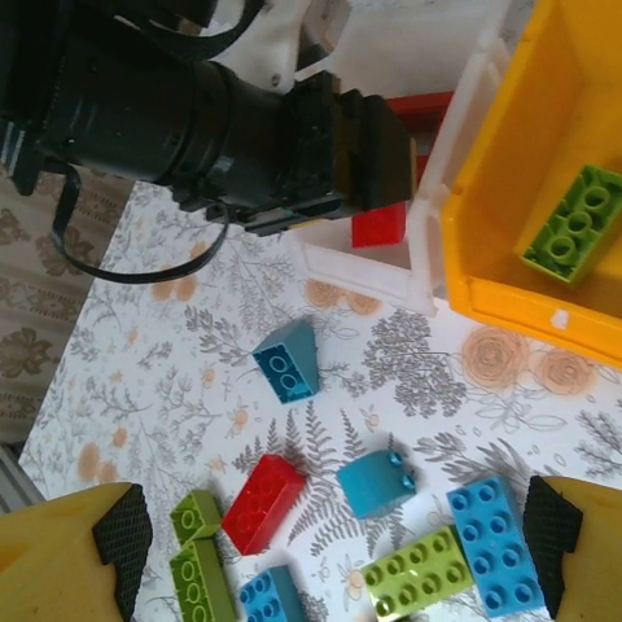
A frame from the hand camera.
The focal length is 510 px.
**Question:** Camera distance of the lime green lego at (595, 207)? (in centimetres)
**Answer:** Somewhere near 27.0 cm.

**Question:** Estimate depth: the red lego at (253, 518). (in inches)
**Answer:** It's 14.0 in away.

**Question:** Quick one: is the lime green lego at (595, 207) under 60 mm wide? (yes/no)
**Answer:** yes

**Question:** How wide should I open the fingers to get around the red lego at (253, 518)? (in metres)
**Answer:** I'd estimate 0.036 m.

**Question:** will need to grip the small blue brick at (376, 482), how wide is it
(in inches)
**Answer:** It's about 1.6 in across.

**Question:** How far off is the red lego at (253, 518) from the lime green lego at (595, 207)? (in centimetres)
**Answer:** Somewhere around 29.5 cm.

